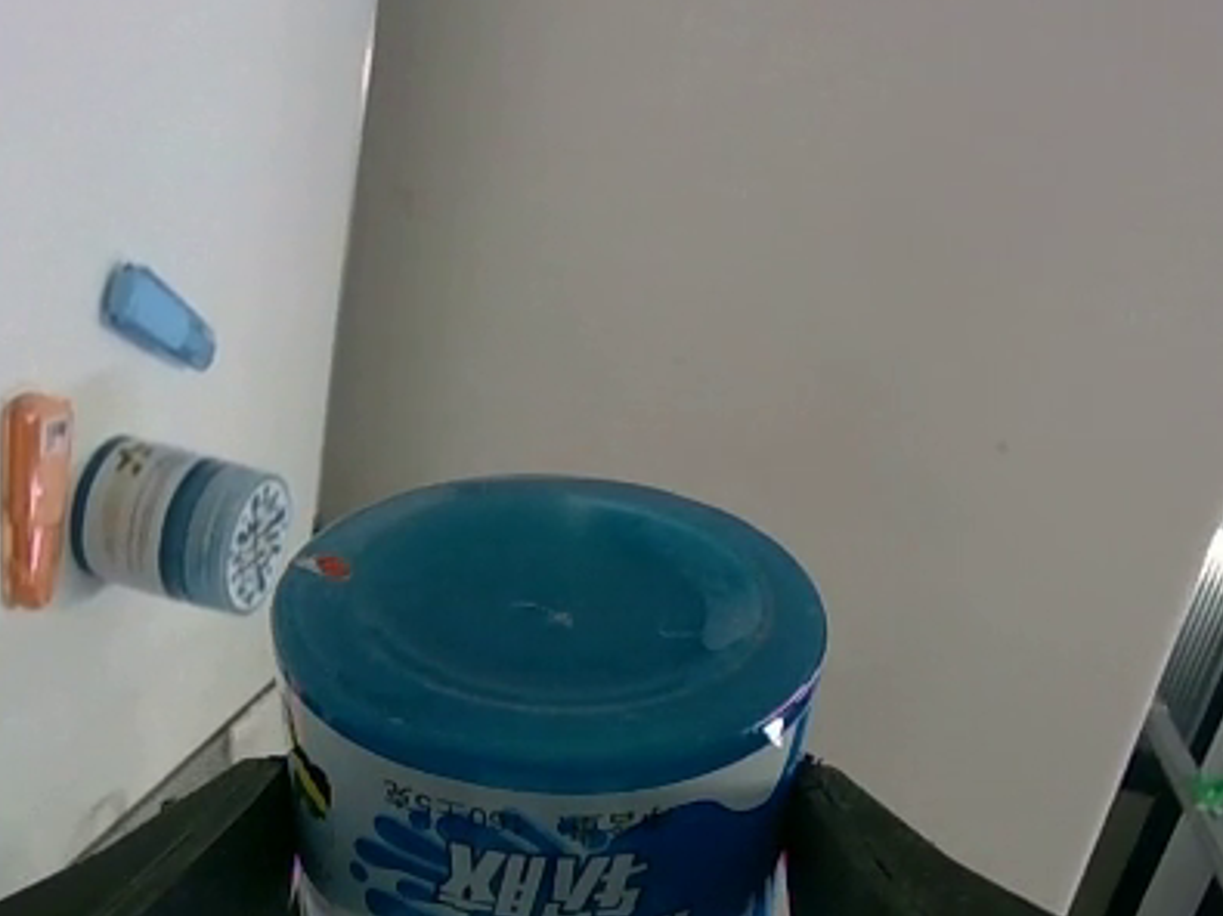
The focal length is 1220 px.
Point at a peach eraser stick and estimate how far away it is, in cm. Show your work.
Position in the image: (38, 499)
Opposite edges: (35, 394), (35, 608)
Apparent size = 608 - 394 = 214 px
Actual size ≈ 8.6 cm
Depth = focal length * actual size / apparent size = 1220 * 8.6 / 214 = 49.0 cm
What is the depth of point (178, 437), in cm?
57.7
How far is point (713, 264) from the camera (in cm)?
76.8
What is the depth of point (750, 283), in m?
0.765
